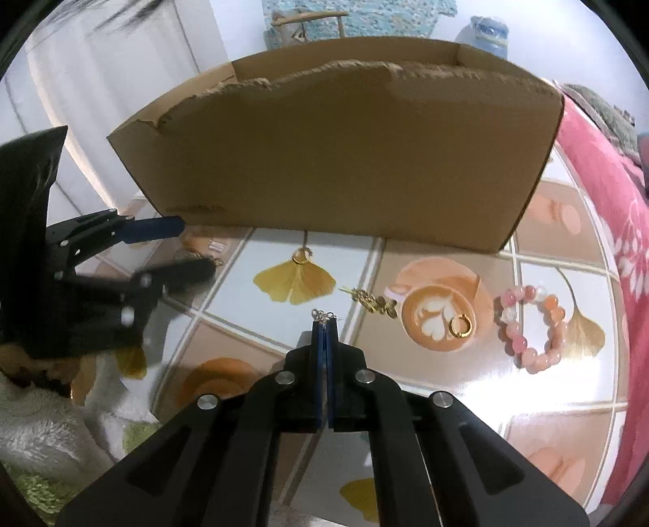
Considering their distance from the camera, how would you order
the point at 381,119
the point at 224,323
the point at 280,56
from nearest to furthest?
the point at 381,119 → the point at 224,323 → the point at 280,56

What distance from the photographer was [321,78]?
0.080 meters

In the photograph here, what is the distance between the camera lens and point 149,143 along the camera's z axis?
4.90 inches

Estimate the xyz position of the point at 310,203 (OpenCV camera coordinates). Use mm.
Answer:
(-7, -40, 149)

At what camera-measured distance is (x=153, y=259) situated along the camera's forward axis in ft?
0.625

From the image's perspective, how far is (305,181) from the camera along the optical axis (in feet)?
0.443

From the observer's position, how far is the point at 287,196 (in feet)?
0.488

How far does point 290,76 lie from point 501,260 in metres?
0.162

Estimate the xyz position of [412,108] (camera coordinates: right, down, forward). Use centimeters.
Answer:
(3.7, -6.6, 8.2)

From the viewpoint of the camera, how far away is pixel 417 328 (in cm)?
12.4

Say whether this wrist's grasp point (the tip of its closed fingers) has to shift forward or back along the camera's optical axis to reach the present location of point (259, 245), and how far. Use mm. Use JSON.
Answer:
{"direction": "forward", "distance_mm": 46}

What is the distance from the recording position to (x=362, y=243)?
161mm

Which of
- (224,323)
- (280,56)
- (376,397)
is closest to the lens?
(376,397)

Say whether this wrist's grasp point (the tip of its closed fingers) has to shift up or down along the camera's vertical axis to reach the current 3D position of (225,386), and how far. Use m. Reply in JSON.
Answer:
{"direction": "down", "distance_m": 0.030}

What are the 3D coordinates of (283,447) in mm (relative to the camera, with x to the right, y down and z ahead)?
(-19, 88, 98)

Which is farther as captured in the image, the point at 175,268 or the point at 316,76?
the point at 175,268

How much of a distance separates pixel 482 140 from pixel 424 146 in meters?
0.028

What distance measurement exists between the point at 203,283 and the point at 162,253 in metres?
0.083

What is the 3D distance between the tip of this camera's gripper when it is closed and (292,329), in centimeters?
1.8

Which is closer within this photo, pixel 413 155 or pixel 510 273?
pixel 413 155

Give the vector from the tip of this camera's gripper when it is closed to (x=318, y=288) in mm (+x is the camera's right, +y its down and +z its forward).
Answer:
(-3, -24, 19)

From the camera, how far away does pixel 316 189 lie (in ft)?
0.454

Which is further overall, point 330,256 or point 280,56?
point 280,56

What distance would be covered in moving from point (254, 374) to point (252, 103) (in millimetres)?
138

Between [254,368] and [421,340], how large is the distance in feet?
0.297

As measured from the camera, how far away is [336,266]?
0.507 ft

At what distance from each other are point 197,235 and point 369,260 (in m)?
0.146
